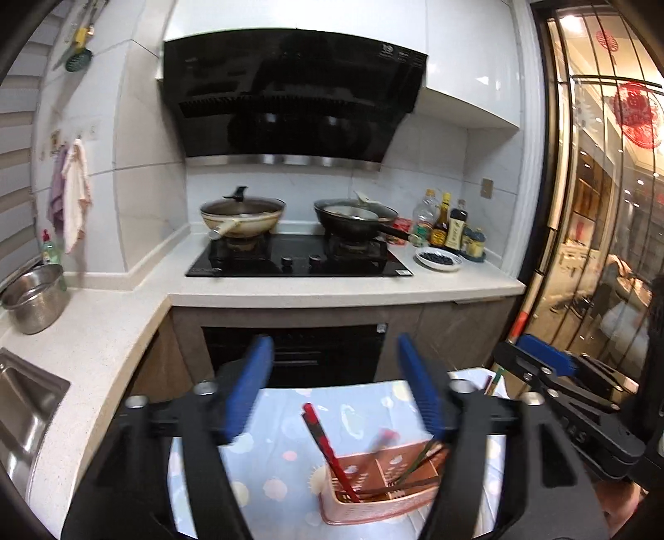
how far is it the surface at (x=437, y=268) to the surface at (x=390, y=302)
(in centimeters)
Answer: 29.5
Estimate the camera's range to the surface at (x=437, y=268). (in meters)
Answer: 0.912
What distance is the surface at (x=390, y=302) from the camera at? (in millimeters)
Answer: 749
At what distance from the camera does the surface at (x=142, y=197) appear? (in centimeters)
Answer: 63.0
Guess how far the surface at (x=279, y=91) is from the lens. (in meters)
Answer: 0.665
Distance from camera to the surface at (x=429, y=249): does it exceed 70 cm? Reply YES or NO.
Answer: YES
